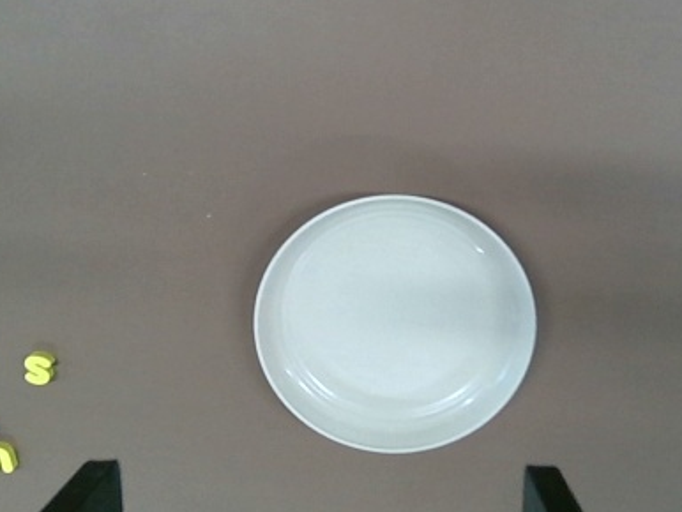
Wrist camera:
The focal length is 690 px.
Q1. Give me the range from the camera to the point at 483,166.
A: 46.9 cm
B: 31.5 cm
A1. A

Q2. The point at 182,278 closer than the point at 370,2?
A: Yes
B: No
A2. B

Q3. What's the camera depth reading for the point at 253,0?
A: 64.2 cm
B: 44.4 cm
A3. B

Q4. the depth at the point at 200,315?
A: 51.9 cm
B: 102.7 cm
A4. A

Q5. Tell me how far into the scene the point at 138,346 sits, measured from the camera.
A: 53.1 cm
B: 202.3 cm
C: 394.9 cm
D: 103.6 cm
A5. A

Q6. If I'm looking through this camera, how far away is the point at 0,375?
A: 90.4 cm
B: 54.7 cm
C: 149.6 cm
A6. B

